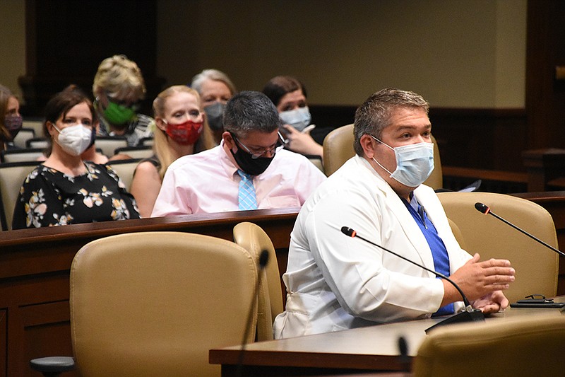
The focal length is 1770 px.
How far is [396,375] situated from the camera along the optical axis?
8.95 ft

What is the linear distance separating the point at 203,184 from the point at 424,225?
7.24 ft

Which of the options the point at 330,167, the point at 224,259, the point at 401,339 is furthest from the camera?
the point at 330,167

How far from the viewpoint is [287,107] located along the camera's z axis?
382 inches

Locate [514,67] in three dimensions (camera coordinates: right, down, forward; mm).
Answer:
(1868, -972, 14227)

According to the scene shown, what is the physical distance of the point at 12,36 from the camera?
17.4m

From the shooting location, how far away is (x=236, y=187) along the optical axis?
740cm

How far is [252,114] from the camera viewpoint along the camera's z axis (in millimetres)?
7137

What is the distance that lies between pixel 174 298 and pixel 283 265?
1.65 meters

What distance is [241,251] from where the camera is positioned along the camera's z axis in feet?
15.6

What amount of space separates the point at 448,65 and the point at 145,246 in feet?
33.9

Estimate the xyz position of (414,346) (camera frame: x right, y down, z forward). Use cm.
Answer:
(28, 34, 374)

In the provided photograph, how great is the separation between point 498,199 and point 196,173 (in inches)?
63.0

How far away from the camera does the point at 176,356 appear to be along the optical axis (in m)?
4.68

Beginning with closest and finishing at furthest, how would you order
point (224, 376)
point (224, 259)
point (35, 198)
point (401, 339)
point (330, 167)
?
point (401, 339) < point (224, 376) < point (224, 259) < point (35, 198) < point (330, 167)

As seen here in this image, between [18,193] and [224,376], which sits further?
[18,193]

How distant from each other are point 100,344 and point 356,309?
2.19 feet

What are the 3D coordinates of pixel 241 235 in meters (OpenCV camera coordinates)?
(-0.11, 0.13, 4.97)

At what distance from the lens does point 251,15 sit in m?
18.0

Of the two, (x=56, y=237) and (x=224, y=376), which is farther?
(x=56, y=237)

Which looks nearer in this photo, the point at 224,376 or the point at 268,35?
the point at 224,376

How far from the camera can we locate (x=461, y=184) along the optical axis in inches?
460

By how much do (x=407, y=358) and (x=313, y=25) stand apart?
46.9 feet
